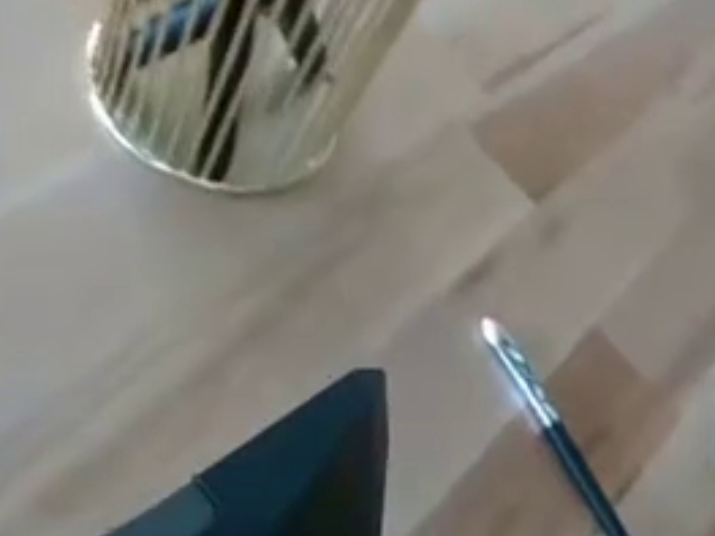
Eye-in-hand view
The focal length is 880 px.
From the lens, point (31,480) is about 22 centimetres away.
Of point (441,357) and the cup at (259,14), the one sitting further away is point (441,357).
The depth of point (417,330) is 27 centimetres.
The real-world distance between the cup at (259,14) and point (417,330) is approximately 11 centimetres.
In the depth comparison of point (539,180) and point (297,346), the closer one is point (297,346).
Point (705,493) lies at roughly 28 centimetres from the camera.
